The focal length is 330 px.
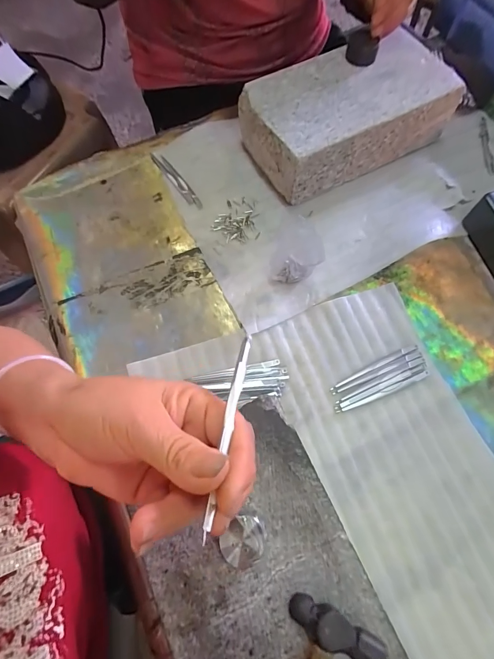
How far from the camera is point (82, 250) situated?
1.386 ft

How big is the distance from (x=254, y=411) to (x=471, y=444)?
0.740 ft

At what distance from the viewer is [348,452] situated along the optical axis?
33.1 centimetres

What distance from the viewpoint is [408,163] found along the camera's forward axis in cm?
46.3

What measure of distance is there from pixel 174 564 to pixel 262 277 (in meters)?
0.292

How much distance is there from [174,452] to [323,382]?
23.1cm

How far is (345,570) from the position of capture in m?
0.252

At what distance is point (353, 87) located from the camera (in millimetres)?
410

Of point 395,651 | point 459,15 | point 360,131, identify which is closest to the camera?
point 395,651

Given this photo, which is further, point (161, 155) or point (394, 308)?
point (161, 155)

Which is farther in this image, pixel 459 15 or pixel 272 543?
pixel 459 15

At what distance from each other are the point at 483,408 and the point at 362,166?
1.064ft

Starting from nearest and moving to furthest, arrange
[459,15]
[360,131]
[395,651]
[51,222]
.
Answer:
[395,651]
[360,131]
[51,222]
[459,15]

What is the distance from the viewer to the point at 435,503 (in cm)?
31.7

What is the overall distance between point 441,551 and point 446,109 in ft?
1.658

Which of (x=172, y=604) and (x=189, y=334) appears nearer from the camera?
(x=172, y=604)

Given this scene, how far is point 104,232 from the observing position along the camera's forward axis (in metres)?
0.436

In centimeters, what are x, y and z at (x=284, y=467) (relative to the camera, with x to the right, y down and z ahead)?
(3.1, 11.4, 27.7)

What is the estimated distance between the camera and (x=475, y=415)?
34.6 centimetres

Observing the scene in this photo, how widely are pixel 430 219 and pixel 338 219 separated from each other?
0.113 metres

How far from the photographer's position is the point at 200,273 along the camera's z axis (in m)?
0.411

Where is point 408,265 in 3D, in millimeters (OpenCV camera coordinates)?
(198, -79, 412)

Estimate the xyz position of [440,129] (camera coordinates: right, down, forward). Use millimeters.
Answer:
(267, -276, 461)
